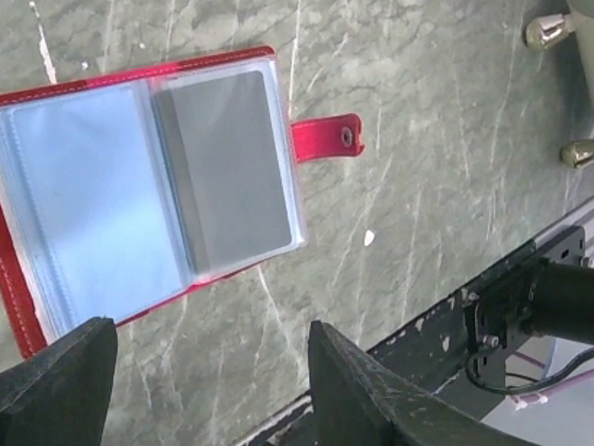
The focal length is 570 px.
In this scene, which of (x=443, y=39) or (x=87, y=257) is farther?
(x=443, y=39)

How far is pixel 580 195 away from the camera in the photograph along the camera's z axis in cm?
58.7

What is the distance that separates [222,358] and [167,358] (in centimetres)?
3.4

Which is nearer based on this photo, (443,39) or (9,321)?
(9,321)

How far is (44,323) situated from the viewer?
8.40 inches

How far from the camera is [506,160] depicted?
47.7 centimetres

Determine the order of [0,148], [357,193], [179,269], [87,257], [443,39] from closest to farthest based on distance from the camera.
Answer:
[0,148] < [87,257] < [179,269] < [357,193] < [443,39]

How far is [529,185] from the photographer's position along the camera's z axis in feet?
1.67

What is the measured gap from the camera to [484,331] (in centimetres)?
45.8

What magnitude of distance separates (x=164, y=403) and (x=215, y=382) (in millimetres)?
31

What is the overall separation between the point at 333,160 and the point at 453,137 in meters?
0.13

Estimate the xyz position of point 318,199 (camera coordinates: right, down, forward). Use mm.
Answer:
(12, -13, 331)

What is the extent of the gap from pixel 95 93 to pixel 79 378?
0.463 ft

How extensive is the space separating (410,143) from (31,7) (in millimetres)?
248

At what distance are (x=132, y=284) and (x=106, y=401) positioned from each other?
4.19 inches

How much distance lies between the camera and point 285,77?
1.001 ft

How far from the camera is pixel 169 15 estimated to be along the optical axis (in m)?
0.25

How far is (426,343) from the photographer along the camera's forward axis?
420 millimetres

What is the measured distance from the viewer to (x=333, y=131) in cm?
29.7

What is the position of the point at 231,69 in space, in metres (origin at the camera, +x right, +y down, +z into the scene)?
(-0.030, -0.069, 0.260)

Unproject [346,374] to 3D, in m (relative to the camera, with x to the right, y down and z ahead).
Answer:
(0.009, 0.027, 0.103)

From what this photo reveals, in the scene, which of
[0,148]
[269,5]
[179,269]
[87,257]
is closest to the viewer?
[0,148]

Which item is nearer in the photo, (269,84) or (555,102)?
(269,84)
